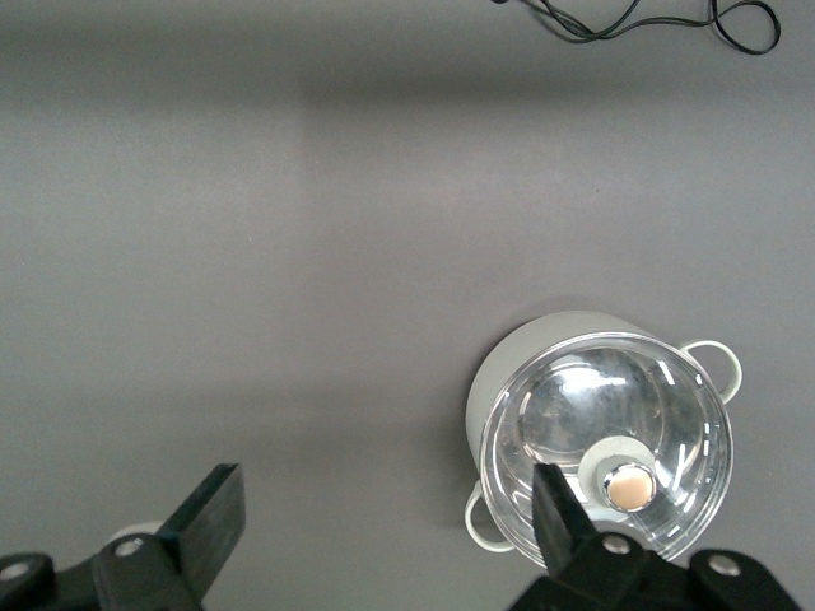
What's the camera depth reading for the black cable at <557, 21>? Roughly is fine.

537 mm

